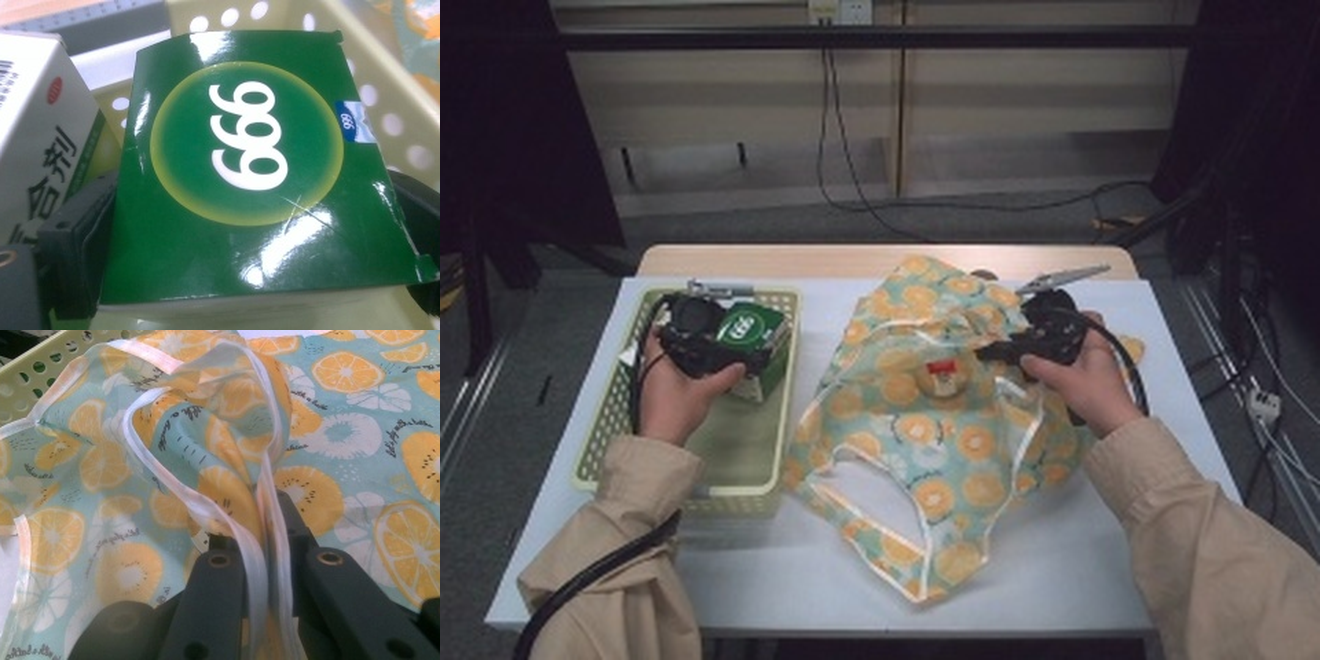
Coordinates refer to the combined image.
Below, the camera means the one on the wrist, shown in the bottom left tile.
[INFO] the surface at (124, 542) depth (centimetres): 19.8
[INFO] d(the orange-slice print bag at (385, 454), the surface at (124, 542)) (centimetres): 18.4
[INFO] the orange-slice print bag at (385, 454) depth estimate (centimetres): 19.7
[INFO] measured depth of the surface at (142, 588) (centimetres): 18.2
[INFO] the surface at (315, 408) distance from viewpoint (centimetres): 22.6
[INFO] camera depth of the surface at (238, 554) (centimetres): 8.0
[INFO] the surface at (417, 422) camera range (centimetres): 20.3
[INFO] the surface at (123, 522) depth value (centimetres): 20.4
